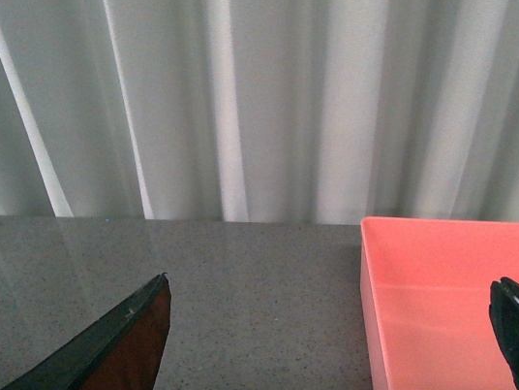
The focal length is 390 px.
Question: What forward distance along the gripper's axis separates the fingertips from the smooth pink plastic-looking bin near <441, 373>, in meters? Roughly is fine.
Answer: 0.18 m

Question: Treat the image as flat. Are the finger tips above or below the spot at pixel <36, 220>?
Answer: Below

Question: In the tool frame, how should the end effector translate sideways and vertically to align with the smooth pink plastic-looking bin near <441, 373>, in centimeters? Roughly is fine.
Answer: Right by 15 cm / down by 29 cm

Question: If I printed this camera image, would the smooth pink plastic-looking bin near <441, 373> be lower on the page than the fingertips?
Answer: Yes

